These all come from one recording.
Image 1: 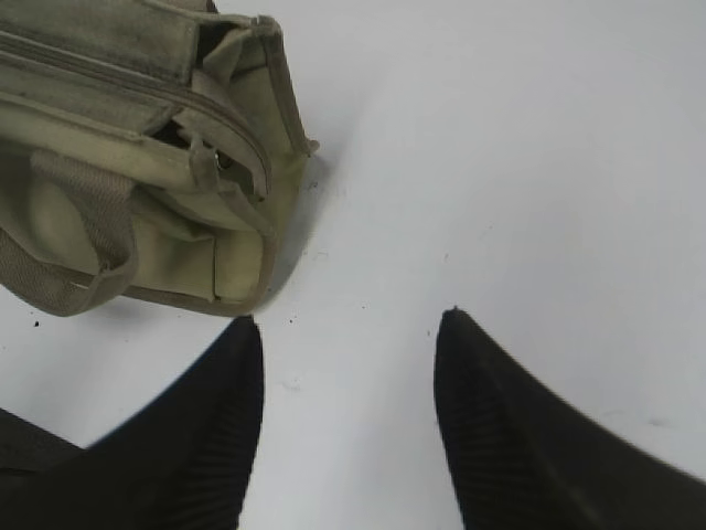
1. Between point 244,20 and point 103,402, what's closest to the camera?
point 244,20
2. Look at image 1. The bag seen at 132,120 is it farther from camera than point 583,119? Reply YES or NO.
NO
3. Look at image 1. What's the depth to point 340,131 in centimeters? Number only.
45.4
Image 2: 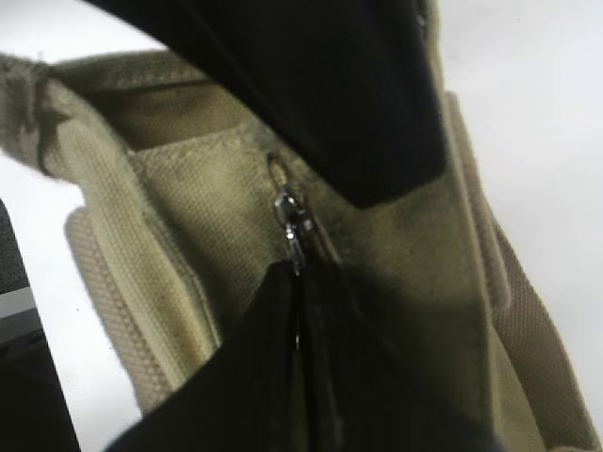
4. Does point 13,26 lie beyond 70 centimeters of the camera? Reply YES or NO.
NO
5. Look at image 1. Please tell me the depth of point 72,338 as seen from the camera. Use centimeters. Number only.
39.6
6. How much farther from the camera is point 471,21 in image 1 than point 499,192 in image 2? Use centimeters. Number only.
20.9
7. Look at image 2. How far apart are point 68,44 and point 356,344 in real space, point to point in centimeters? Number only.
33.1
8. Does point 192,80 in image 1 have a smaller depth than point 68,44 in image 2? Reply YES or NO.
YES
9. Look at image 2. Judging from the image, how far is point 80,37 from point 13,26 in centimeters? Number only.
5.2
